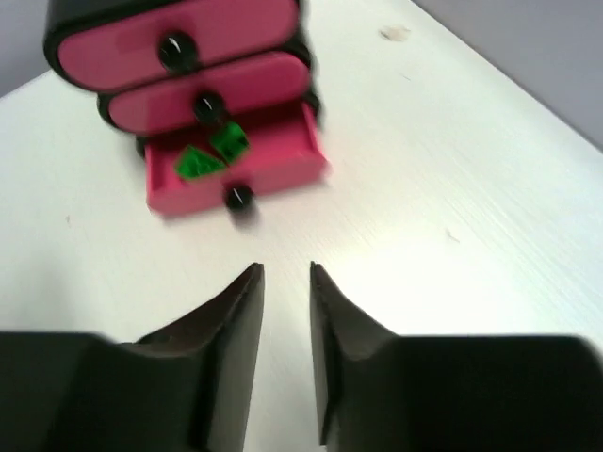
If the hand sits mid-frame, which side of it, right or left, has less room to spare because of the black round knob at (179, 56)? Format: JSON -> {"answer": "left"}
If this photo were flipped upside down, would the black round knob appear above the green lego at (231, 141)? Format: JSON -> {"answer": "no"}
